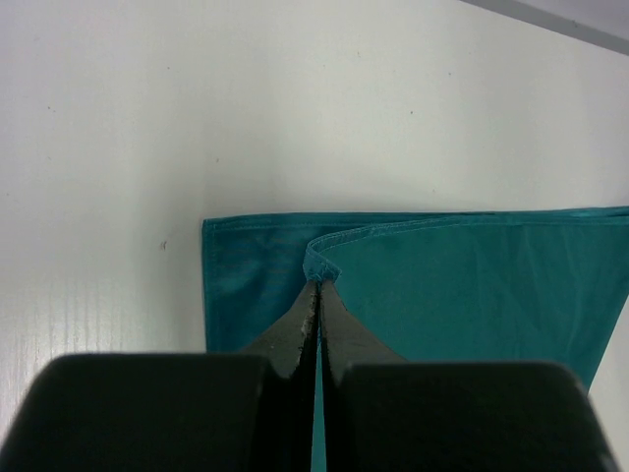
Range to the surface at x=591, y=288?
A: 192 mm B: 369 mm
B
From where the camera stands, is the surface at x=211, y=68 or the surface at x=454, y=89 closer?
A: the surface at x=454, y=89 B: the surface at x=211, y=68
B
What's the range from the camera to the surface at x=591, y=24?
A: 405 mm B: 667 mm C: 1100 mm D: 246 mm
A
